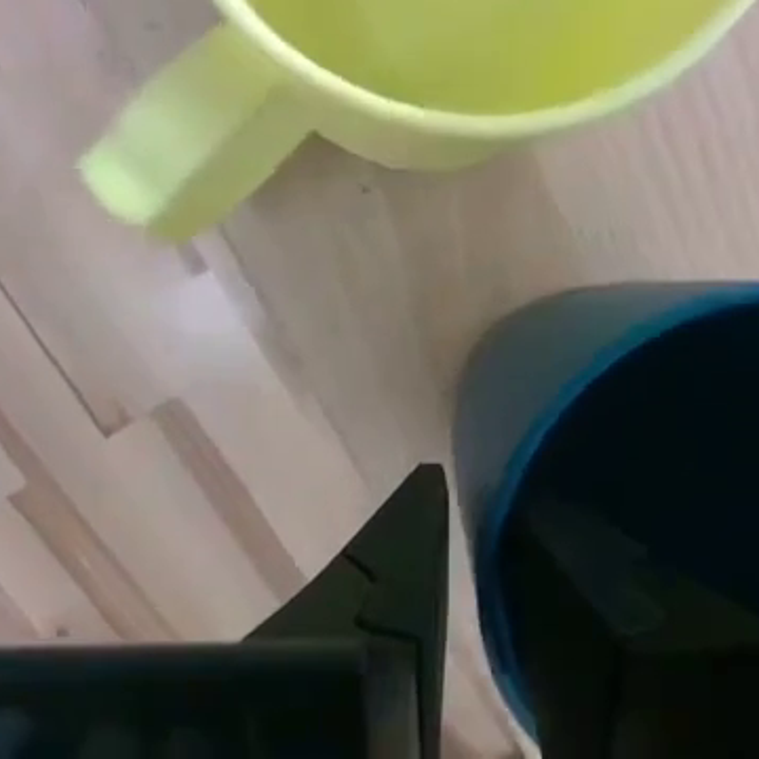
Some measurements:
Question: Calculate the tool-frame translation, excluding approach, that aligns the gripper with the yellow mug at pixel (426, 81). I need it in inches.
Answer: 0.3 left / 2.6 up

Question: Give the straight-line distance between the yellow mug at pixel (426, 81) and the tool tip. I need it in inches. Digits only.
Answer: 4.5

